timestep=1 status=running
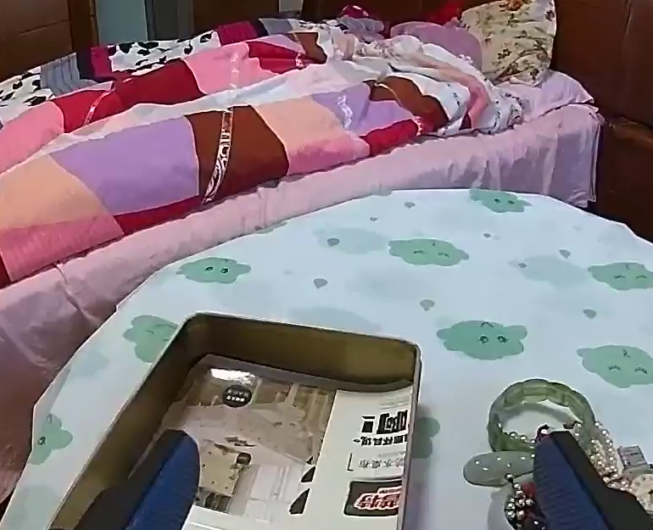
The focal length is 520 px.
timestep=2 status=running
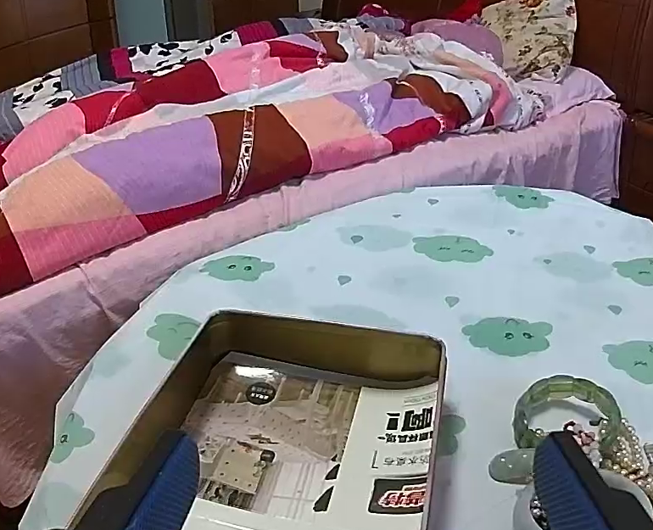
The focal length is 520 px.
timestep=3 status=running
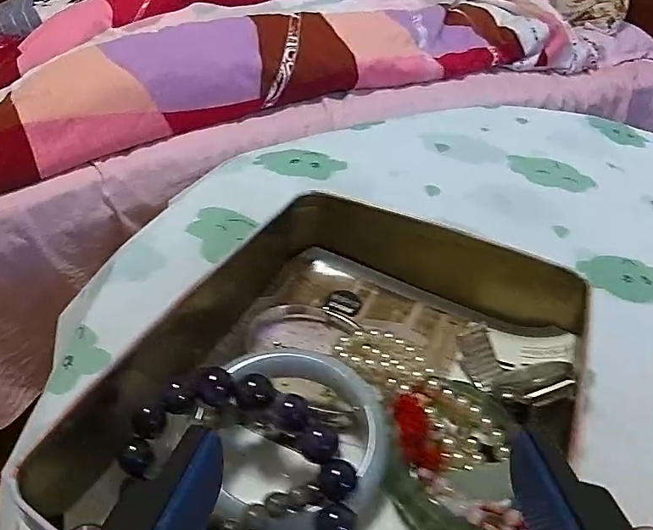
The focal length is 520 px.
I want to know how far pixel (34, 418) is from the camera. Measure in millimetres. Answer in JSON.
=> {"estimate_mm": 203}
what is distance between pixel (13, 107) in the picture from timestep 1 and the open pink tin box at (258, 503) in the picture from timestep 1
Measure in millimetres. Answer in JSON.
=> {"estimate_mm": 1554}
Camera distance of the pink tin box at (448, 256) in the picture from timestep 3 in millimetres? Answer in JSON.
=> {"estimate_mm": 247}
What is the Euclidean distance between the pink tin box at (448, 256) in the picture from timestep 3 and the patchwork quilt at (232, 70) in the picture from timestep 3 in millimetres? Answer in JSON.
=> {"estimate_mm": 652}
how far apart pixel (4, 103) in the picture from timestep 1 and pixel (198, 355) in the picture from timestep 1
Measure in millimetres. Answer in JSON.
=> {"estimate_mm": 1503}
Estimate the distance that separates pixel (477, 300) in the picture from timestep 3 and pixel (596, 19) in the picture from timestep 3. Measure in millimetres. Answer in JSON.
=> {"estimate_mm": 1469}
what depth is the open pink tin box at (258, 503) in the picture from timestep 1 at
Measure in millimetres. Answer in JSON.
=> {"estimate_mm": 254}
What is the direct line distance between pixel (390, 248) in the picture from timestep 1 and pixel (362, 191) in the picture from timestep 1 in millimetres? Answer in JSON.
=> {"estimate_mm": 581}
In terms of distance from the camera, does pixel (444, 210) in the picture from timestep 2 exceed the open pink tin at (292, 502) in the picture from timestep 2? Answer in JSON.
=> {"estimate": true}
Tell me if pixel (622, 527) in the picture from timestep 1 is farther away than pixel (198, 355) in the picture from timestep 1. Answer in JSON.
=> {"estimate": false}
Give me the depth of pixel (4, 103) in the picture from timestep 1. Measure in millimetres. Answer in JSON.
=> {"estimate_mm": 1368}
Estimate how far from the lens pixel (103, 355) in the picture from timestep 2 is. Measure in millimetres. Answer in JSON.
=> {"estimate_mm": 361}
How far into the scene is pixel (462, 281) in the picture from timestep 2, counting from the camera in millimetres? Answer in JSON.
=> {"estimate_mm": 420}
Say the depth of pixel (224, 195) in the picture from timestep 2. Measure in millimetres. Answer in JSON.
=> {"estimate_mm": 918}
